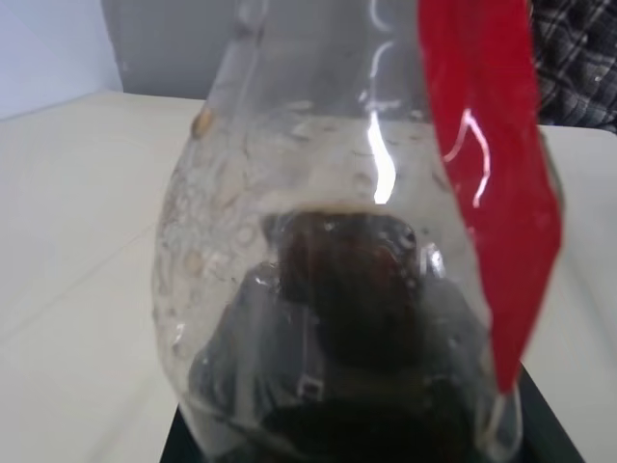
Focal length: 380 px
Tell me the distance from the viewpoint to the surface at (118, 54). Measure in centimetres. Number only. 72.0
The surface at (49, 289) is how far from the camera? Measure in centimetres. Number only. 23.9
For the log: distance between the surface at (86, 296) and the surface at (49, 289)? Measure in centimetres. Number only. 2.8
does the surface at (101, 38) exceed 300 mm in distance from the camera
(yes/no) yes
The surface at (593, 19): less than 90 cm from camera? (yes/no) yes
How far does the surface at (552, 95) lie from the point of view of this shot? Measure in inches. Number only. 27.5
